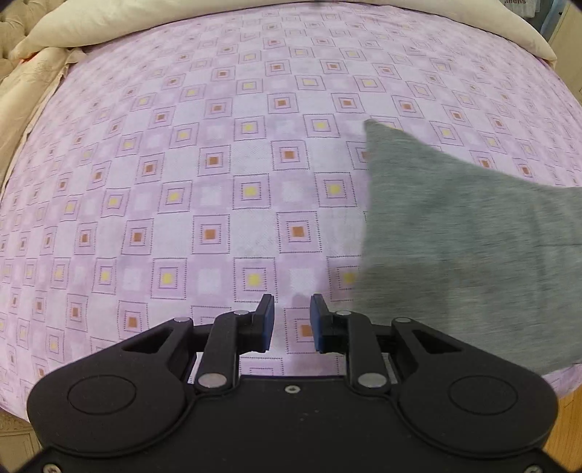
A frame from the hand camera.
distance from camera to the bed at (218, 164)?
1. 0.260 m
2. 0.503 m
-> 1.
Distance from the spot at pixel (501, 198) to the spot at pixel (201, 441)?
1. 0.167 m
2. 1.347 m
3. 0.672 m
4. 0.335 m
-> 4.
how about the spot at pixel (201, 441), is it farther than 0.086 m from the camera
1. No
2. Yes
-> 1.
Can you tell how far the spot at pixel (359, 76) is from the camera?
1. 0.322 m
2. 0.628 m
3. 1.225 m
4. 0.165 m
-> 1.
